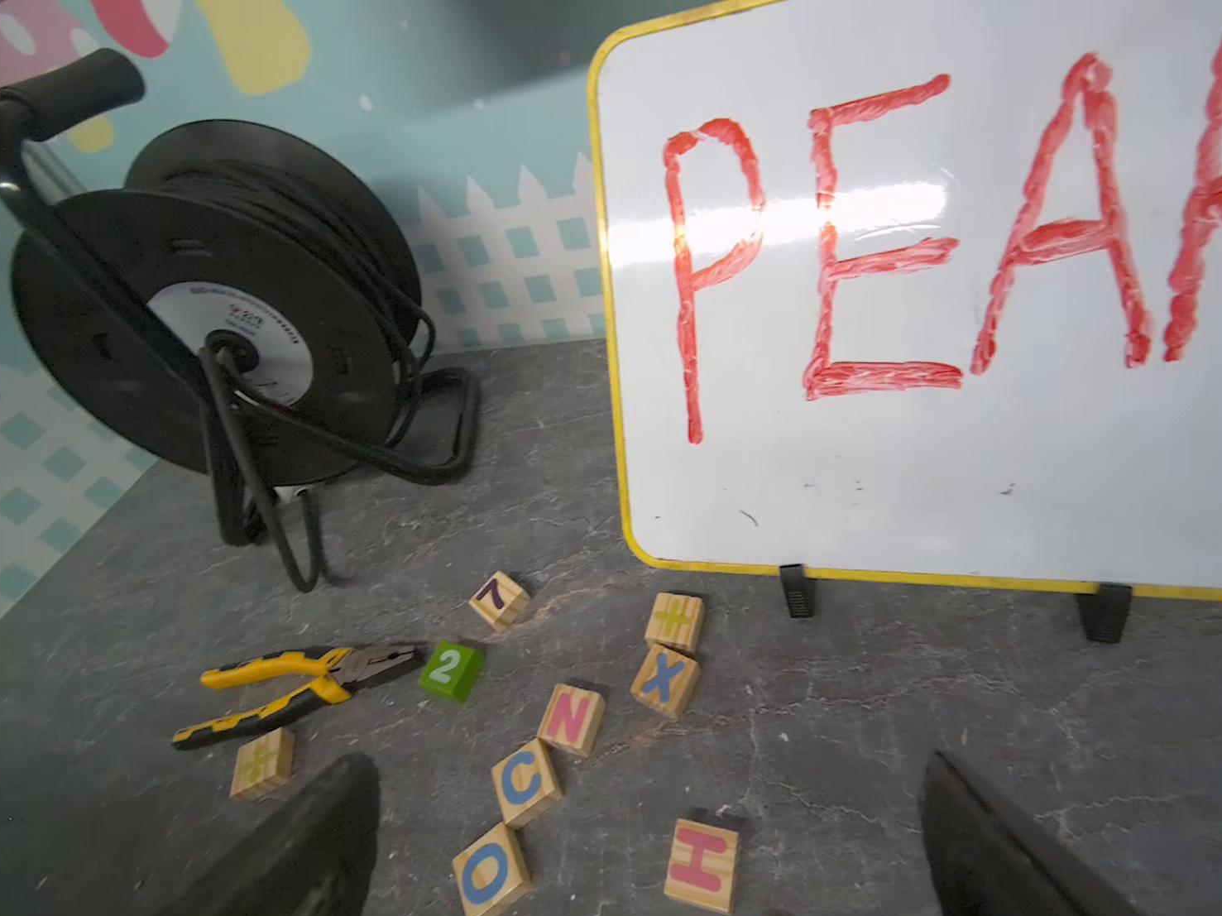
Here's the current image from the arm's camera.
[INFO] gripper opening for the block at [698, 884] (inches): 1.2
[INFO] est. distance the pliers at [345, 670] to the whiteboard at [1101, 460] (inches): 18.2
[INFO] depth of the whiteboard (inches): 10.8
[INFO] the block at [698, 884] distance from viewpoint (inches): 10.0
